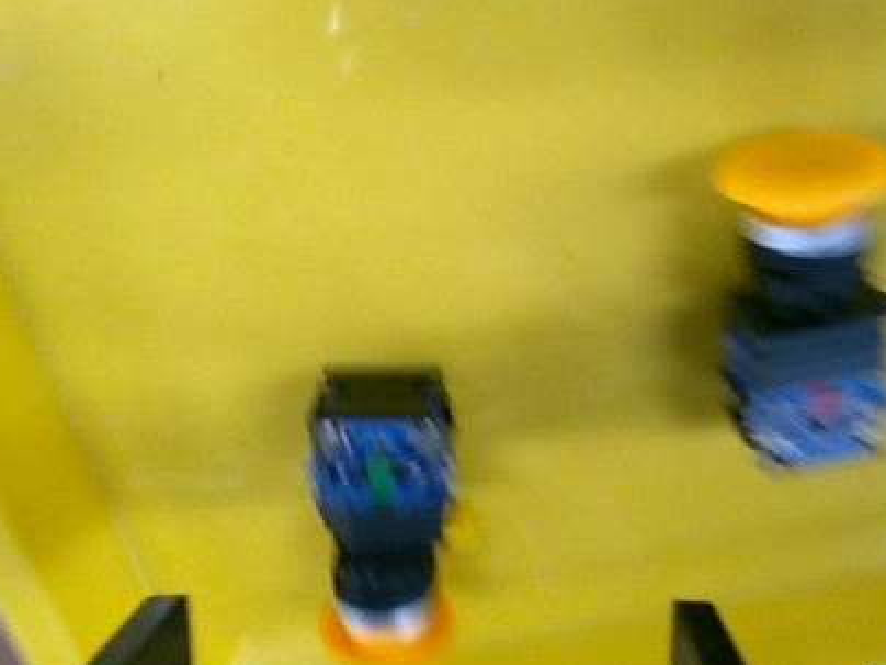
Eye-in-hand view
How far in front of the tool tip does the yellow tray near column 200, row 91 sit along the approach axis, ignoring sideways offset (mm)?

45mm ahead.

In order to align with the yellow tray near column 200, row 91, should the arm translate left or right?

That's left.

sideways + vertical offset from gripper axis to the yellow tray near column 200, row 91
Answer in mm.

It's 57mm to the left and 107mm up.

